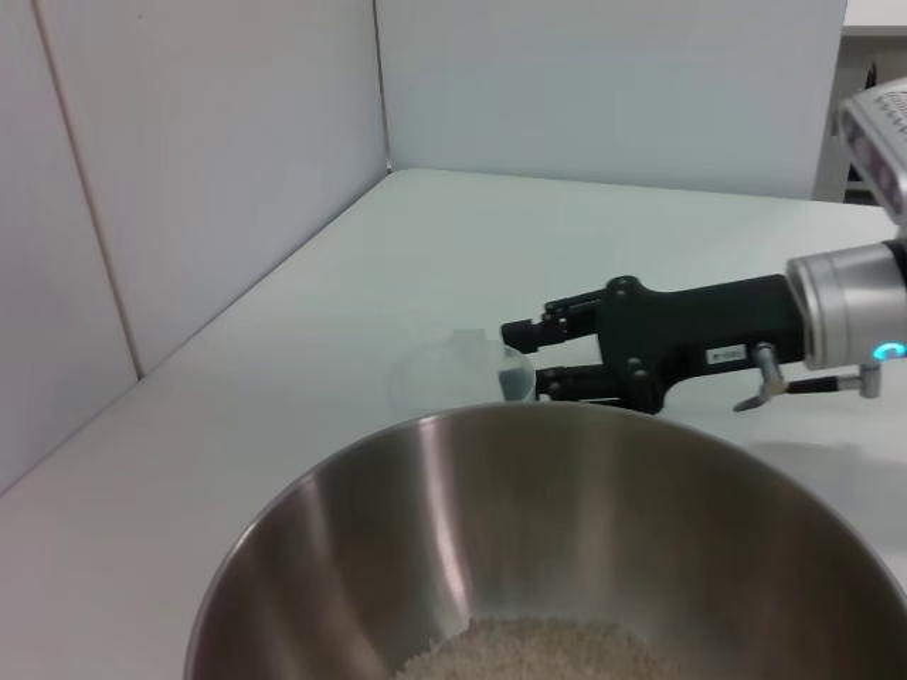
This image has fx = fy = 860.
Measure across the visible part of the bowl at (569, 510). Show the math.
Real size ≈ 20.8 cm
Edge pixels: (238, 541), (862, 541)
Size in the image = 862 − 238 = 624 px
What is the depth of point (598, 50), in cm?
74.3
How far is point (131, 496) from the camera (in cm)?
46.5
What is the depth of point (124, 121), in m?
0.509
